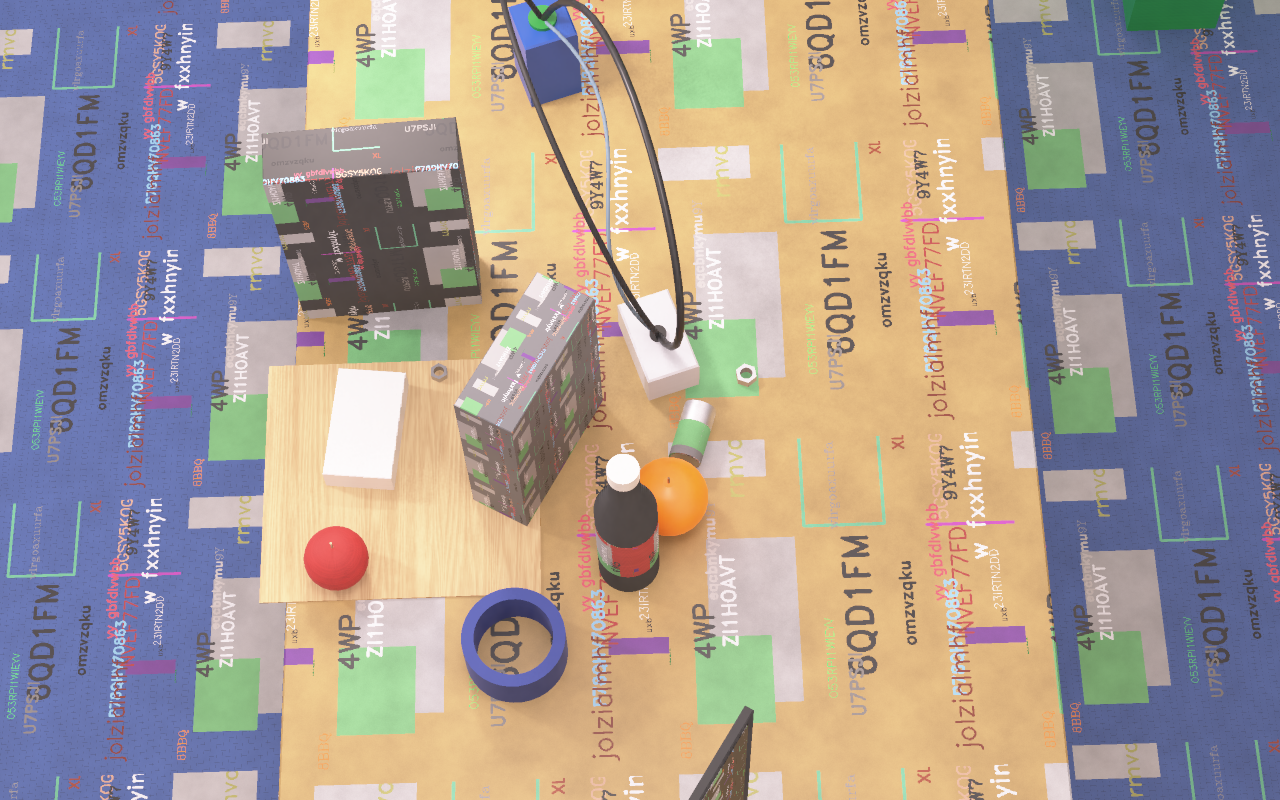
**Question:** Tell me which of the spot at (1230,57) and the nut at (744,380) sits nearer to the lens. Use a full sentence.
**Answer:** The nearer to the camera, of the spot at (1230,57) and the nut at (744,380), is the nut at (744,380).

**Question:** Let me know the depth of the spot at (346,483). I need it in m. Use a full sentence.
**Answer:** The z-distance from the camera to the spot at (346,483) is 2.41 meters.

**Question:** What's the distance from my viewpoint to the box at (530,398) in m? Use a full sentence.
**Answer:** The camera is separated from the box at (530,398) by 2.21 meters.

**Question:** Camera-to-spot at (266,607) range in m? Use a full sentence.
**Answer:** In camera coordinates, the spot at (266,607) has a depth of 3.30 meters.

